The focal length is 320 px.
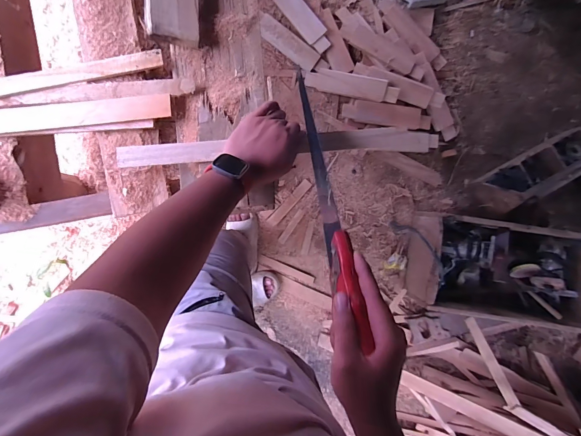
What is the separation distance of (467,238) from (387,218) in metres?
0.286

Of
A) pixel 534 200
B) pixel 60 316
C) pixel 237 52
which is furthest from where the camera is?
pixel 534 200

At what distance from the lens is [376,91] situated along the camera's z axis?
46.35 inches

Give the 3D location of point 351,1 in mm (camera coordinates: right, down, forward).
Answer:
(239, -844, 1210)

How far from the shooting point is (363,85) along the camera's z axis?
46.67 inches

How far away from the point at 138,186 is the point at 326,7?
107.5 cm

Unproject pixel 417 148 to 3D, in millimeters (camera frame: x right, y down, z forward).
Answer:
(506, -279, 1264)

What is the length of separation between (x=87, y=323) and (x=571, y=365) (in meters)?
1.695

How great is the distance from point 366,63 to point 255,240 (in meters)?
0.807

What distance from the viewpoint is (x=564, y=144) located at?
1275mm

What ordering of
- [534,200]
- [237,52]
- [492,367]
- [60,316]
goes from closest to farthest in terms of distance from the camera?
[60,316] → [237,52] → [492,367] → [534,200]

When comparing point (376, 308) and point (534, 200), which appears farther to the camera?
point (534, 200)

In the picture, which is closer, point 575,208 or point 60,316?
point 60,316

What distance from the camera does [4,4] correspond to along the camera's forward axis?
1.718 feet

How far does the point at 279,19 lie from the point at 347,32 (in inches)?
10.49

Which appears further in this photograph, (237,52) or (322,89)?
(322,89)

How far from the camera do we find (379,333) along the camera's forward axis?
0.331 meters

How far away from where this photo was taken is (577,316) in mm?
1128

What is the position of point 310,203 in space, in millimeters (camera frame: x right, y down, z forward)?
(77, -58, 1224)

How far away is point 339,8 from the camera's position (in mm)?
1198

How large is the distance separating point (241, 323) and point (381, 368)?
30.3 cm

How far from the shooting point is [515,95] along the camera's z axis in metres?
1.296

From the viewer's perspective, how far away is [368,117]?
1.212 metres
